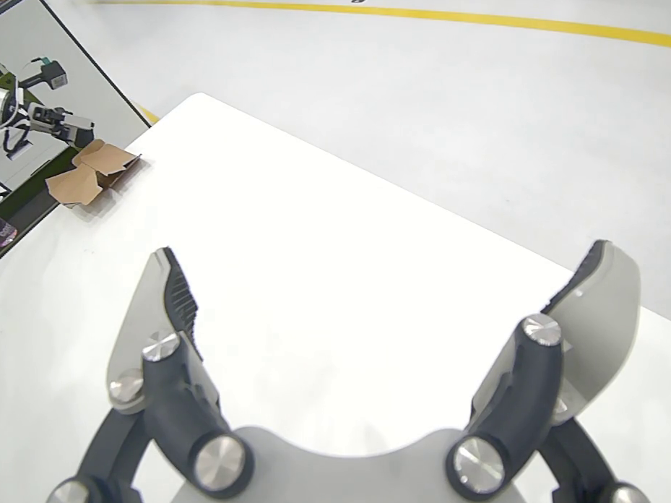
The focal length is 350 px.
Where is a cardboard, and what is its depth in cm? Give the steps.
Position in the image: (99, 165)
Edges: (57, 200), (119, 148)
Size in pixels = sqrt((119 - 57)^2 + (200 - 148)^2) = 81 px
Physical size: about 13.7 cm
Distance from the camera = focal length * physical size / size in pixels = 350 * 13.7 / 81 = 59.2 cm
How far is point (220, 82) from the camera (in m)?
1.67
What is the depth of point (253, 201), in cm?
48.4
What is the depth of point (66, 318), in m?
0.45
